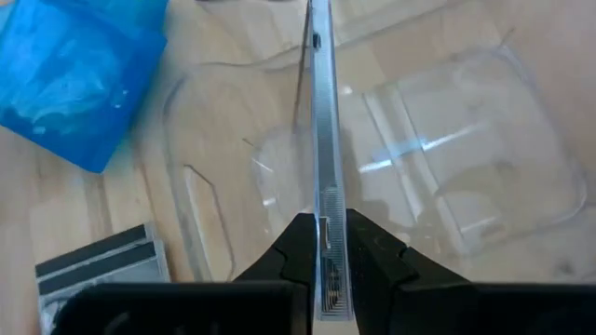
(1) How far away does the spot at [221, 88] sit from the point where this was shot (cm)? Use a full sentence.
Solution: The spot at [221, 88] appears at a camera distance of 28 centimeters.
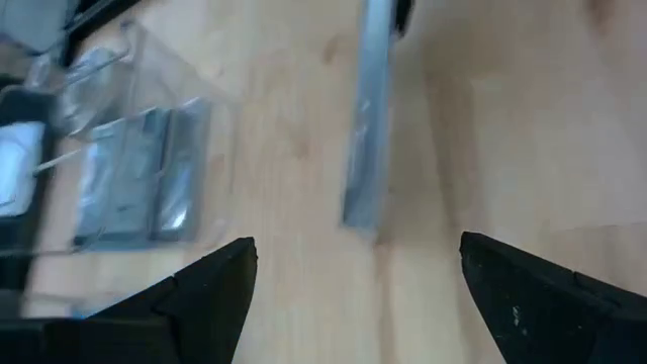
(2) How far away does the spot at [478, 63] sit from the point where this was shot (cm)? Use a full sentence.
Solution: The spot at [478, 63] appears at a camera distance of 21 centimeters.
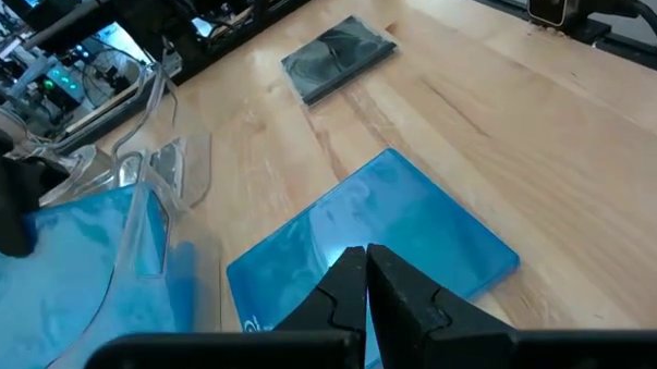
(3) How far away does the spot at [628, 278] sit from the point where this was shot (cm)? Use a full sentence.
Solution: The spot at [628, 278] appears at a camera distance of 18 centimeters.
